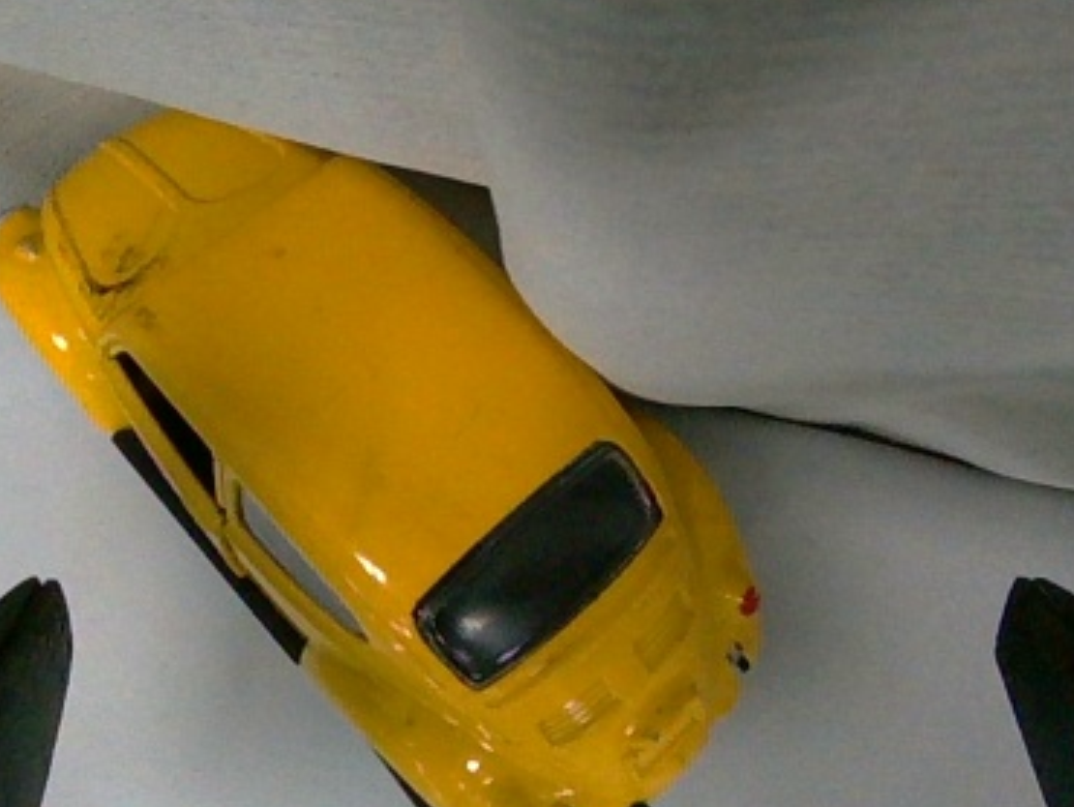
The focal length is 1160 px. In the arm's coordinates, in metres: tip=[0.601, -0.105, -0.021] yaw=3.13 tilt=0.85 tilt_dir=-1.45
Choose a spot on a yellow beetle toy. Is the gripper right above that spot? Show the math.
Yellow beetle toy: at (367, 503)
Going straight down, the gripper lands at: (513, 591)
Gap right in the image ≈ -0.012 m
Gap up in the image ≈ 0.007 m
Image right, in the arm's axes = (cos(yaw), sin(yaw)) = (cos(3.13), sin(3.13)) = (-1.000, 0.012)
Image up, in the arm's axes = (-sin(yaw), cos(yaw)) = (-0.012, -1.000)
Move = gap right × image right + gap up × image up = -0.012 × (-1.000, 0.012) + 0.007 × (-0.012, -1.000) = (0.012, -0.007) m
New position = tip + move = (0.601, -0.105) + (0.012, -0.007) = (0.613, -0.112) m
Distance to move = √(0.012² + (-0.007)²) = 0.014 m
Lined up (within 0.02 m)? 0.014 < 0.02, so yes
